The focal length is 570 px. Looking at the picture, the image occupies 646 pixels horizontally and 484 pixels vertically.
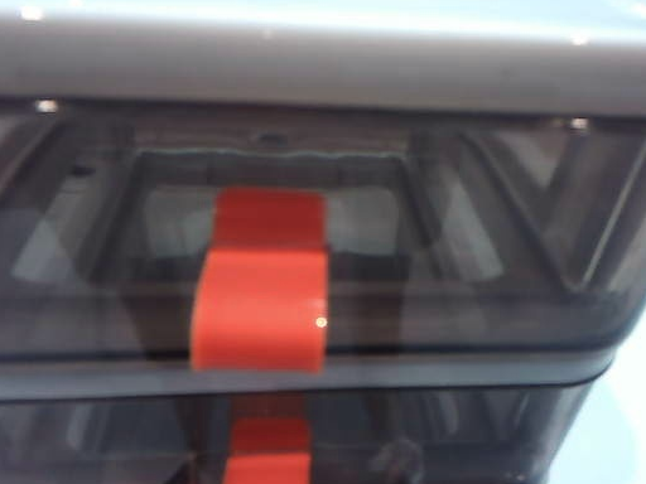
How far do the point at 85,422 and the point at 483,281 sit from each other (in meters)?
0.08

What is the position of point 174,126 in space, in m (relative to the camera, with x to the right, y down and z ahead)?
(-0.019, -0.015, 0.076)

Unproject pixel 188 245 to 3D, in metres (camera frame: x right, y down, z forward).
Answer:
(-0.020, 0.000, 0.088)

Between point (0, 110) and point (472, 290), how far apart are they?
7.5 centimetres

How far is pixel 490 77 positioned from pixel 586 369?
0.208 ft

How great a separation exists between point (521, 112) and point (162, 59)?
0.05 meters

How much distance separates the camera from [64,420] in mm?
107

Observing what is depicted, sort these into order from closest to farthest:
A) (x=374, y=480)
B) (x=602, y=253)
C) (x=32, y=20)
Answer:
1. (x=32, y=20)
2. (x=602, y=253)
3. (x=374, y=480)

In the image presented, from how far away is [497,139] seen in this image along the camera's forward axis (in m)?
0.08

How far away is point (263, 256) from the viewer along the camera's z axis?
77 millimetres

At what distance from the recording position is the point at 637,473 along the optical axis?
20.1 centimetres

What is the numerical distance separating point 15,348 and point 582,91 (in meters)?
0.10

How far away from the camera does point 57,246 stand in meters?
0.09

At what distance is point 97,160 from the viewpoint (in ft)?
0.26

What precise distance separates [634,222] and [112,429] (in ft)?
0.33

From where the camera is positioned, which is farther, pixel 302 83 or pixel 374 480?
pixel 374 480

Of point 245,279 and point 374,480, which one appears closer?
point 245,279

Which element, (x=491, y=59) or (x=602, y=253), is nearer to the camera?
(x=491, y=59)

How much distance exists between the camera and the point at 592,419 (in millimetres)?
219

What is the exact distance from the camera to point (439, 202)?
89mm

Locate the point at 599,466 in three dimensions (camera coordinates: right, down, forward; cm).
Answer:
(10.0, 8.1, 20.2)

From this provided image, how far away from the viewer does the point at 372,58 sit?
0.243 feet

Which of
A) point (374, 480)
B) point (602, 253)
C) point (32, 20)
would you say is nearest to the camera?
point (32, 20)
